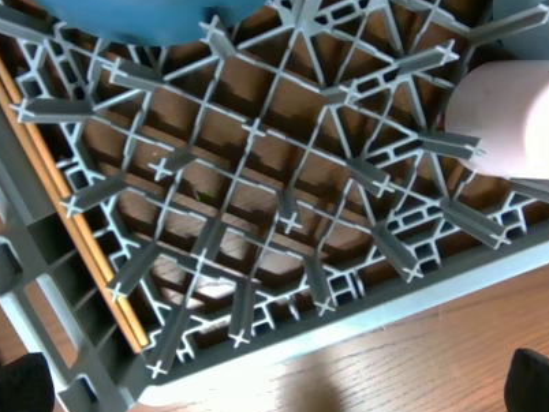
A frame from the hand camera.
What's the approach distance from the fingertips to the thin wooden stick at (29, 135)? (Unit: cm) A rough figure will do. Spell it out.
Twenty-two centimetres.
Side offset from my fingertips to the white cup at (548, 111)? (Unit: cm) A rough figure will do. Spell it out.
Right by thirteen centimetres.
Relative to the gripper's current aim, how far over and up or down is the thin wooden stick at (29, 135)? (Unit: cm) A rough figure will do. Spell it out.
Left by seventeen centimetres, then up by one centimetre.
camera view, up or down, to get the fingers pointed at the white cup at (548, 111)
Up.
